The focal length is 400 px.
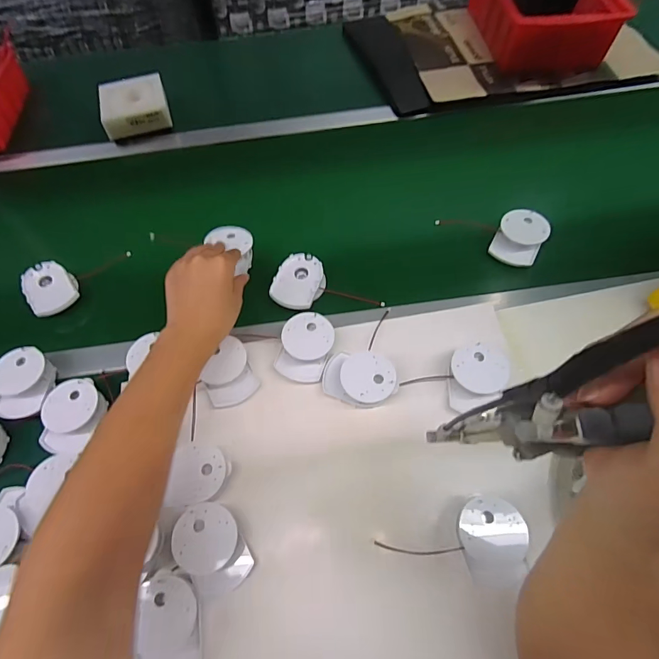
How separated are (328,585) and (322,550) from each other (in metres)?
0.032

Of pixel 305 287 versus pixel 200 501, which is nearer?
pixel 200 501

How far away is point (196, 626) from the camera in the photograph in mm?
342

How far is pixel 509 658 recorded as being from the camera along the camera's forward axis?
350 millimetres

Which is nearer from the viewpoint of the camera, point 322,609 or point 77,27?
point 322,609

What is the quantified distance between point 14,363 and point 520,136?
3.069 feet

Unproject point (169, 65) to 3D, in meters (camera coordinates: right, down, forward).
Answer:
(-0.680, -1.101, 1.673)

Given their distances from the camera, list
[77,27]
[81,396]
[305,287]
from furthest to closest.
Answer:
[77,27] > [305,287] > [81,396]

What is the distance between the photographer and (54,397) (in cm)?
43.9

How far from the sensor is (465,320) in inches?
20.02

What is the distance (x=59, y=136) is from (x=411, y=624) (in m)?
2.308

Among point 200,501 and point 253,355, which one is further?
point 253,355

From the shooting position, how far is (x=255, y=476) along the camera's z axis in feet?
1.410

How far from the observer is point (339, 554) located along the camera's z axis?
0.410 metres

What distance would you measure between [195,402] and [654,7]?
4.345 feet

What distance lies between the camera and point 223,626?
35.2cm

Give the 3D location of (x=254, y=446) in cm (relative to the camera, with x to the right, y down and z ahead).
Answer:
(-8.7, 13.5, 44.2)

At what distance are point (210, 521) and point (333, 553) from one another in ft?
0.445

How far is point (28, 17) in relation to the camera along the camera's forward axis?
158.1 centimetres

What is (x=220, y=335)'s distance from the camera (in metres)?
0.418

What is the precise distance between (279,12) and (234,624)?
2.233 metres

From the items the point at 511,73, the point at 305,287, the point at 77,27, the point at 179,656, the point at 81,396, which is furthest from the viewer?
the point at 77,27

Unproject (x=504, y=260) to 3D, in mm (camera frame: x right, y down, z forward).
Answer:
(247, -96, 586)
